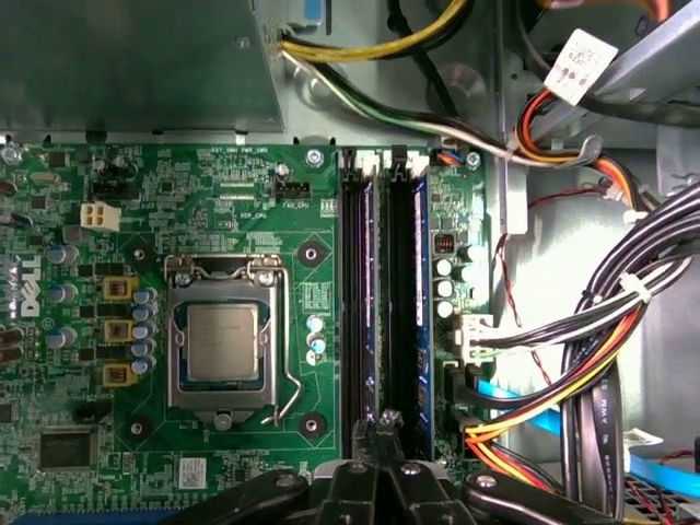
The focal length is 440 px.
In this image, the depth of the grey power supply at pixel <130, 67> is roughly 14 cm.
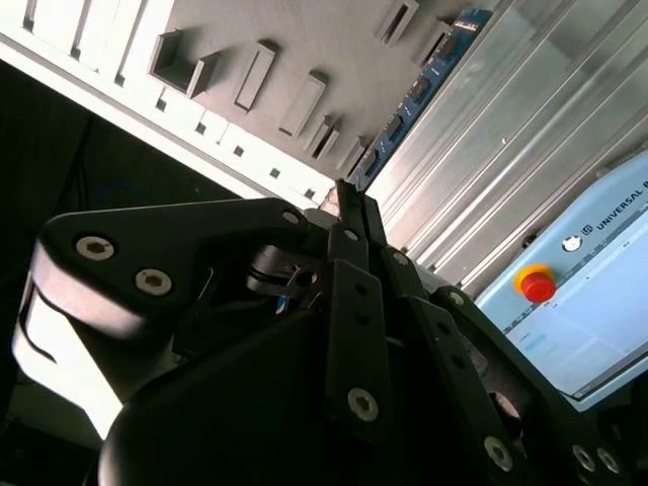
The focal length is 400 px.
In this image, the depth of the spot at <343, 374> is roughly 7 cm.
